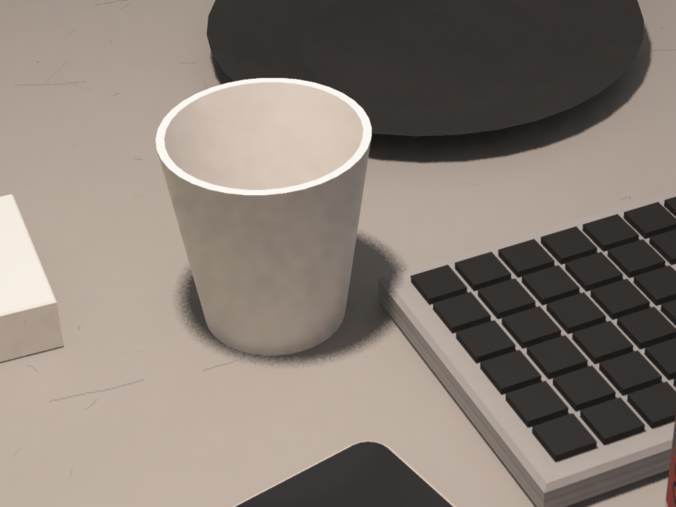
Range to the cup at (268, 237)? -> around 61.0 cm
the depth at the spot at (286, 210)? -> around 60.2 cm
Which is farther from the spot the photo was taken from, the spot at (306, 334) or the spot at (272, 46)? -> the spot at (272, 46)
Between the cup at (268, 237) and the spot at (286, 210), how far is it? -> around 1.4 cm
